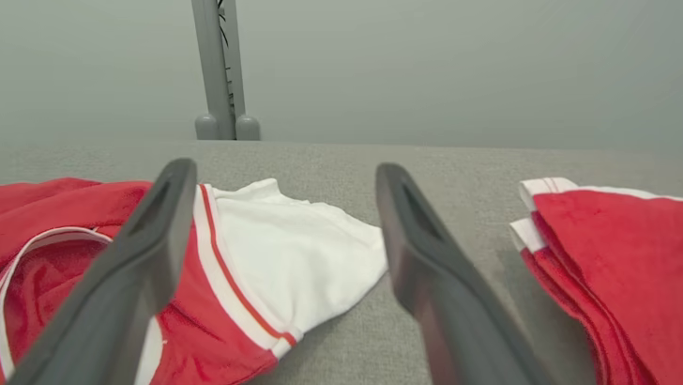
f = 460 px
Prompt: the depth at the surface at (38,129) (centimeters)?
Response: 77.5 cm

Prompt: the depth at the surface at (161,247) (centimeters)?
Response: 8.0 cm

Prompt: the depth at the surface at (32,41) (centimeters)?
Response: 67.5 cm

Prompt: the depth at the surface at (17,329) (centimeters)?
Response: 21.3 cm

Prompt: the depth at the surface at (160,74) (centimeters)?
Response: 70.3 cm

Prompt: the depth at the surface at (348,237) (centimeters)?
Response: 30.4 cm

